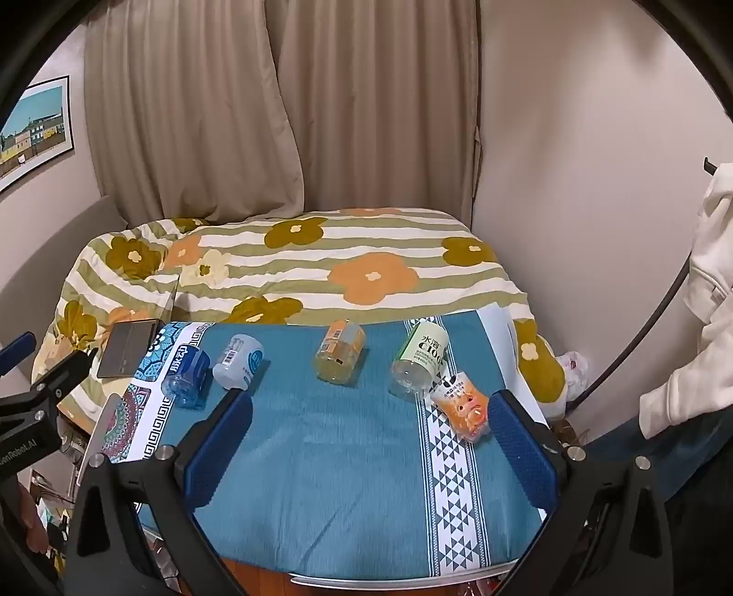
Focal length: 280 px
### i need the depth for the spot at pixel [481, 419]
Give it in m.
0.300 m

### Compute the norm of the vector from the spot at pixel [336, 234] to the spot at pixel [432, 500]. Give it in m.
1.004 m

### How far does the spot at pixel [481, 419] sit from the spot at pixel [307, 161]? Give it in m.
1.384 m

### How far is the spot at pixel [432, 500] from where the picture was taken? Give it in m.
0.275 m

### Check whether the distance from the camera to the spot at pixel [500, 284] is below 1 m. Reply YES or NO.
YES

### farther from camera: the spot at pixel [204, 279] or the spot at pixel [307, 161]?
the spot at pixel [307, 161]

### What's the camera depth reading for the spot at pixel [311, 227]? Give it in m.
1.140 m

